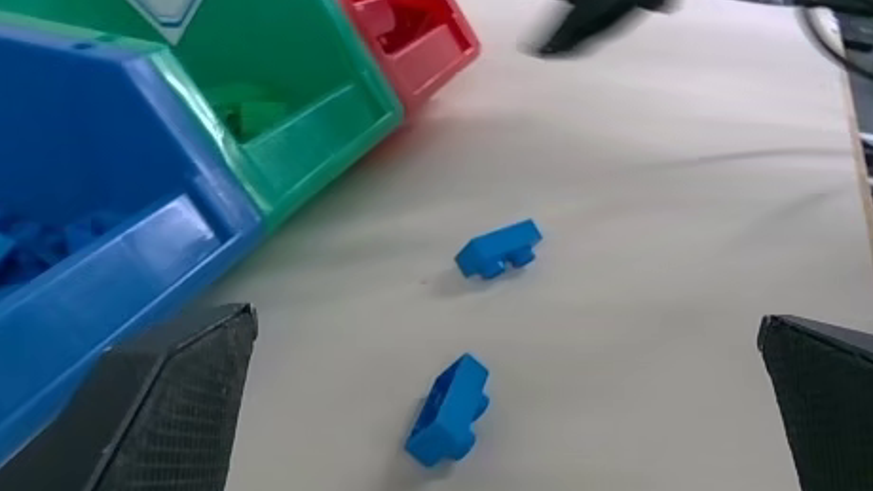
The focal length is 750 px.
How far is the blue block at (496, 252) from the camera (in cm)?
29.5
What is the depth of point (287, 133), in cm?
27.9
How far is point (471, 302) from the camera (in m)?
0.281
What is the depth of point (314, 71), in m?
0.346
